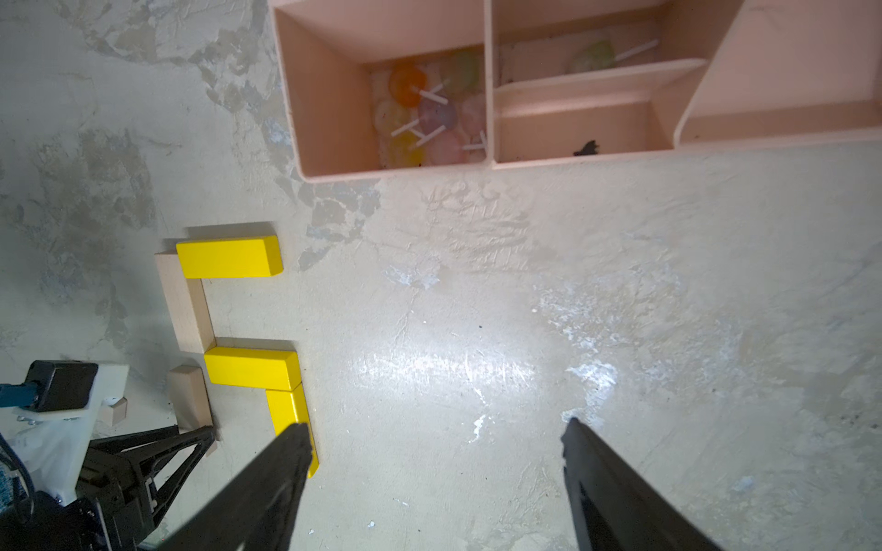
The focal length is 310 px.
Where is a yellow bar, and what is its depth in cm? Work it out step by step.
Pixel: (246, 257)
Opposite edges: (228, 238), (230, 277)
Size in the image = sqrt((230 - 228)**2 + (277 - 238)**2) = 39 px
True size ~ 3.1 cm
Depth = focal length * true size / size in the image = 310 * 3.1 / 39 = 24.6 cm
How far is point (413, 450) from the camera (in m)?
0.282
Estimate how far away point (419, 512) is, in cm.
29.9
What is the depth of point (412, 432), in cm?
27.7
